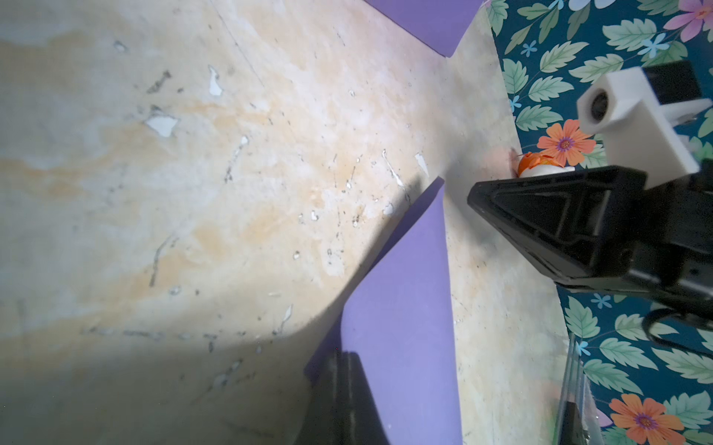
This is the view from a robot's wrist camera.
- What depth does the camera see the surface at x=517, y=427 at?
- 21.3 centimetres or so.
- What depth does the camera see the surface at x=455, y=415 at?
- 14.7 centimetres or so.
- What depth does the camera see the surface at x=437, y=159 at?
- 18.3 centimetres or so.
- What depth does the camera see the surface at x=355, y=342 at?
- 9.7 centimetres or so.
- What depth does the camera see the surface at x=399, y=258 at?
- 12.8 centimetres or so.
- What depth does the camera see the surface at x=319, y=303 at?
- 9.1 centimetres or so.
